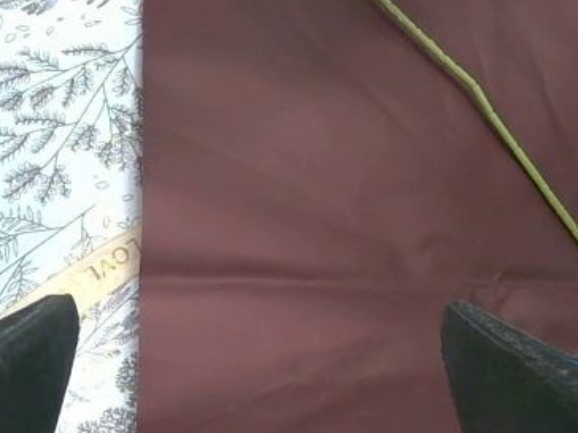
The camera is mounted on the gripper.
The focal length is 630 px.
The distance separating the surface at (329, 248) and the surface at (502, 275) is roughly 0.127 meters.
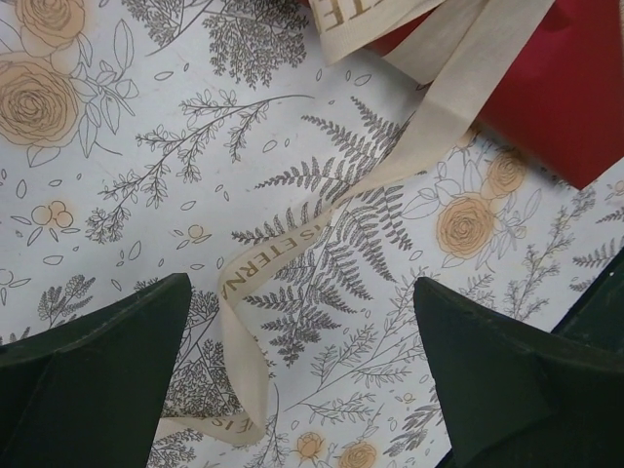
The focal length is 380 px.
The distance separating the surface at (489, 331) and the surface at (137, 17) is roughly 0.187 meters.
